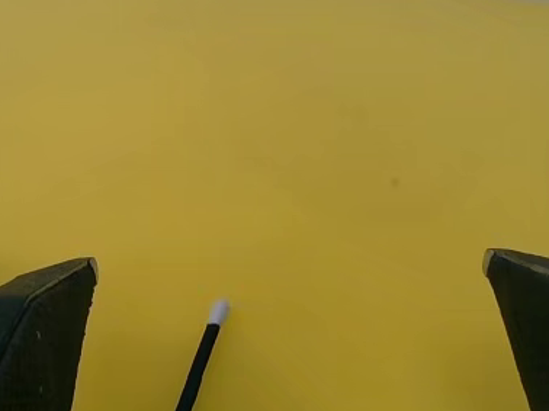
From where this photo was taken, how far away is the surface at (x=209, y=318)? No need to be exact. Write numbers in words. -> five inches
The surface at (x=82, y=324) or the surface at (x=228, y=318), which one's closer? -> the surface at (x=82, y=324)
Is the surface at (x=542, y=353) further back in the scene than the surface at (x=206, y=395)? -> no
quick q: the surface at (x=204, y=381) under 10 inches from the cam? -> yes
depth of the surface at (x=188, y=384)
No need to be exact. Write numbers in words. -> five inches
